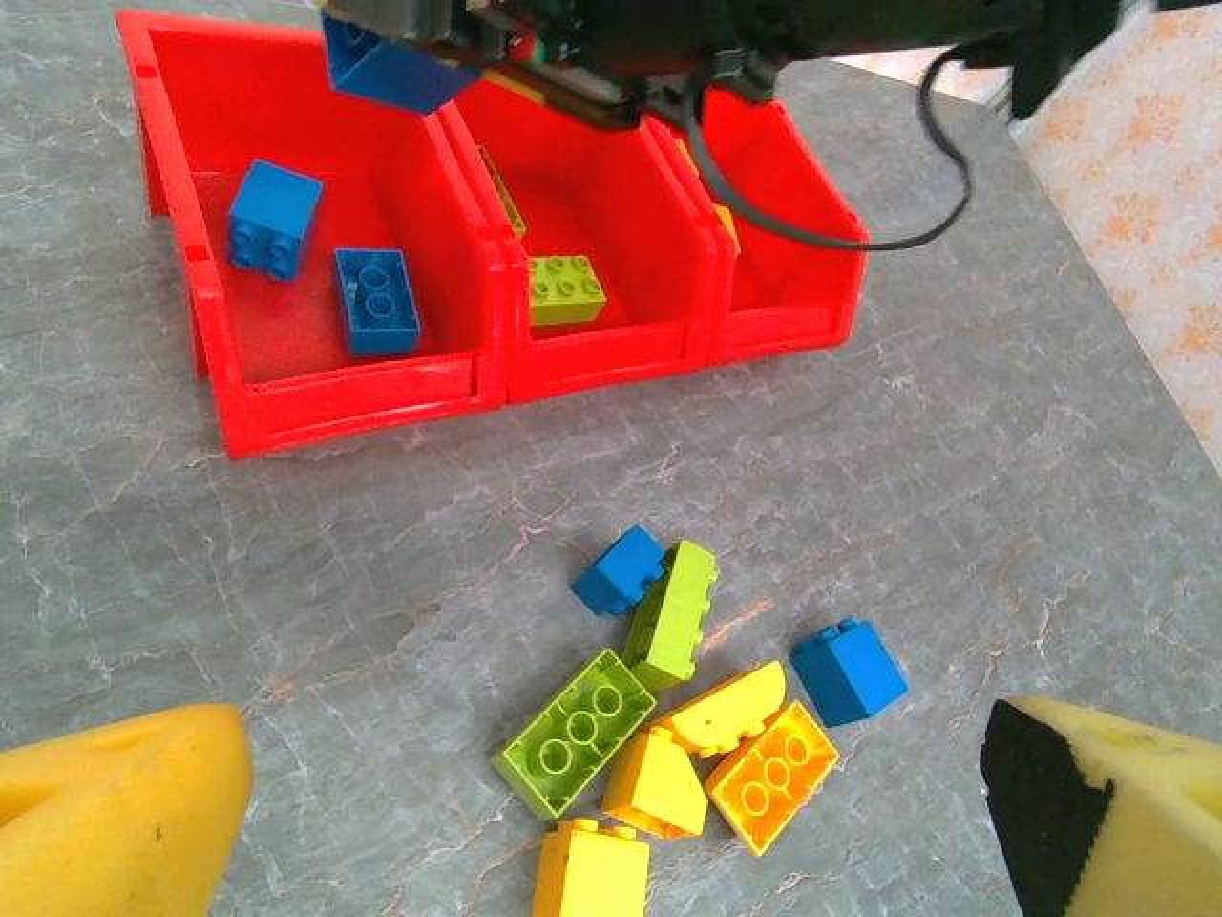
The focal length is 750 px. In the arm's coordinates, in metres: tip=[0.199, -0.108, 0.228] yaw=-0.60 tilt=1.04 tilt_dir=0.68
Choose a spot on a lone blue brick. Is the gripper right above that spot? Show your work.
Lone blue brick: pixel (850, 669)
Spot straight below the gripper: (350, 838)
Offset right in the image ≈ 0.213 m
Offset up in the image ≈ 0.074 m
Image right, in the arm's axes = (cos(yaw), sin(yaw)) = (cos(-0.60), sin(-0.60)) = (0.825, -0.565)
Image up, in the arm's axes = (-sin(yaw), cos(yaw)) = (0.565, 0.825)
Move = offset right × image right + offset up × image up = 0.213 × (0.825, -0.565) + 0.074 × (0.565, 0.825) = (0.218, -0.059) m
Goal = tip + move = (0.199, -0.108) + (0.218, -0.059) = (0.417, -0.167) m
Distance to move = √(0.218² + (-0.059)²) = 0.226 m
Lined up (within 0.02 m)? 0.226 ≥ 0.02, so no
